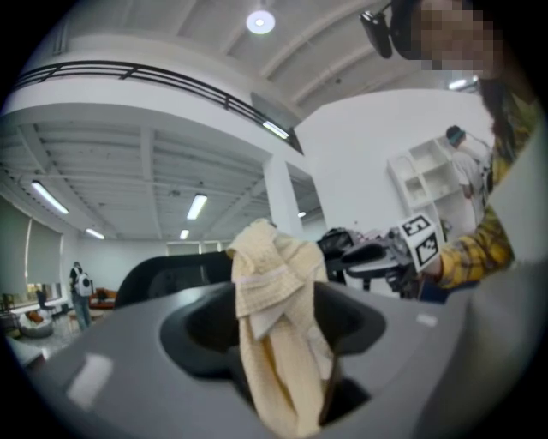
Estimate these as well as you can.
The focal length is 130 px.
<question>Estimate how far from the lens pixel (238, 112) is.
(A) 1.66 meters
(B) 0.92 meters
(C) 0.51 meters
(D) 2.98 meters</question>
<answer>A</answer>
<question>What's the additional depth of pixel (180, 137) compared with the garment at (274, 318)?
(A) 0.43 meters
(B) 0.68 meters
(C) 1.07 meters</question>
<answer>C</answer>
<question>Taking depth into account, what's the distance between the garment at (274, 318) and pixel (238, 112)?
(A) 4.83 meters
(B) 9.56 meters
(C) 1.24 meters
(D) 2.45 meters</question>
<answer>D</answer>
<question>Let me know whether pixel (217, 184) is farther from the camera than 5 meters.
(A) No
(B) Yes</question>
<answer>A</answer>
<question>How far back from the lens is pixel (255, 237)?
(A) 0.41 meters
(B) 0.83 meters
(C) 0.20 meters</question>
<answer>C</answer>
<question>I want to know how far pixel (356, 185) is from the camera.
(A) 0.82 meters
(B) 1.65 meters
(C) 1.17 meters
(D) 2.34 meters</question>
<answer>B</answer>
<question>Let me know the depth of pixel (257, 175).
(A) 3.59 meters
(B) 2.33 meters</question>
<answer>B</answer>
